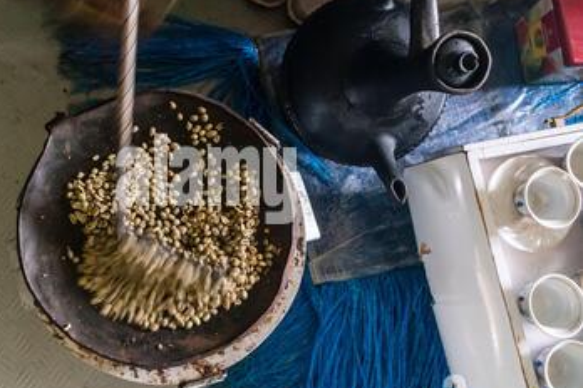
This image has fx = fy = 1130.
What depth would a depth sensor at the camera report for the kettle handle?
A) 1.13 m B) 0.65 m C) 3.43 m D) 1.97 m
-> A) 1.13 m
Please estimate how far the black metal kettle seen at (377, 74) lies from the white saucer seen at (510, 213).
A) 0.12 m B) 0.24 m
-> B) 0.24 m
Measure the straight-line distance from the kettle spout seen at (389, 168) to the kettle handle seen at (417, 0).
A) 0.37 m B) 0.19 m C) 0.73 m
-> B) 0.19 m
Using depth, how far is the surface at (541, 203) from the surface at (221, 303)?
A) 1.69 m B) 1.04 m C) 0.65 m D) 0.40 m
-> D) 0.40 m
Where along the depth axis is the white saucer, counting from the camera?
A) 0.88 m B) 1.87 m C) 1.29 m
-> C) 1.29 m
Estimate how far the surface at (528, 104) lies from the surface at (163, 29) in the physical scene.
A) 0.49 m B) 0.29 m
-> A) 0.49 m
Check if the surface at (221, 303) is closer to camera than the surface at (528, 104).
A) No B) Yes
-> B) Yes
